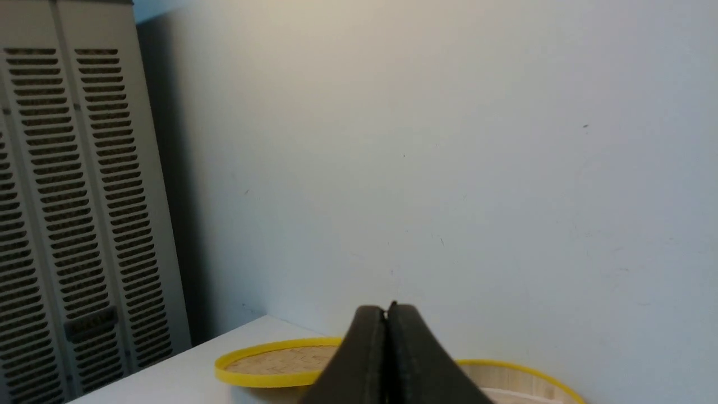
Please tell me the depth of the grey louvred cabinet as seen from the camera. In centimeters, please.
98.5 centimeters.
